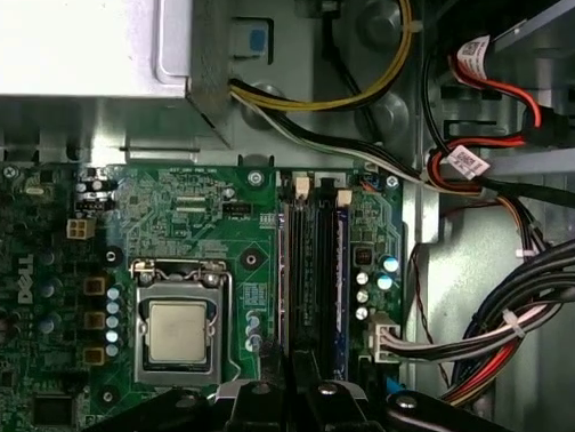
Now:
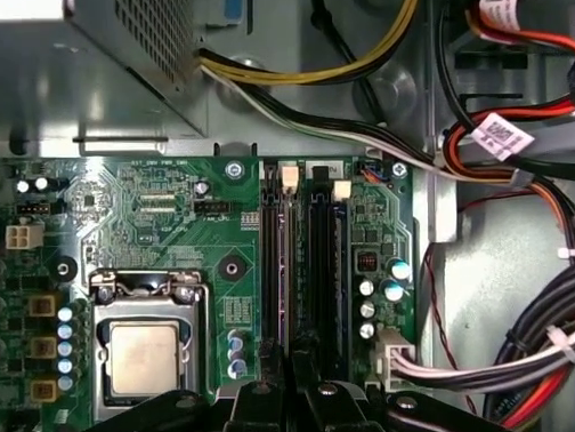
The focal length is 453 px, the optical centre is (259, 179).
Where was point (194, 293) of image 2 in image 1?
[219, 279]
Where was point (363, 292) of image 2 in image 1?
[359, 281]
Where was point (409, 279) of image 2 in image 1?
[397, 272]
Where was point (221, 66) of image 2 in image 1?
[248, 94]
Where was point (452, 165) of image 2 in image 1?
[434, 180]
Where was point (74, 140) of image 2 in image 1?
[121, 149]
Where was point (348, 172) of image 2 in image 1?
[349, 182]
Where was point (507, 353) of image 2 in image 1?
[472, 331]
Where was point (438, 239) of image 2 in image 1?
[423, 240]
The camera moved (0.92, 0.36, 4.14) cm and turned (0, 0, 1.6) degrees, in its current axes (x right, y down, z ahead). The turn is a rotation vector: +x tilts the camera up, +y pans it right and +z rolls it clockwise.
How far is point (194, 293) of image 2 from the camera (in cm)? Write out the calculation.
In image 1: (219, 279)
Lens distortion: small
Without the rotation = (219, 279) rotated by (0, 0, -1.6) degrees = (222, 280)
Shift in x = 222 - 194 = 28 px
Pixels from centre = 222 - 259 = -37 px
Depth = (focal length × move right - pixels from centre × move ahead) / shift = (453 × 0.92 - (-37) × 4.14) / 28 = (416.76 - (-153.18)) / 28 = 569.94 / 28 = 20.4 cm
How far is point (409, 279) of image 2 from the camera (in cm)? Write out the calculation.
In image 1: (397, 272)
Lens distortion: small
Without the rotation = (397, 272) rotated by (0, 0, -1.6) degrees = (400, 268)
Shift in y = 268 - 279 = -11 px
Pixels from centre = 268 - 179 = 89 px
Depth = (focal length × move down - pixels from centre × move ahead) / shift = (453 × 0.36 - 89 × 4.14) / (-11) = (163.08 - 368.46) / (-11) = -205.38 / (-11) = 18.7 cm
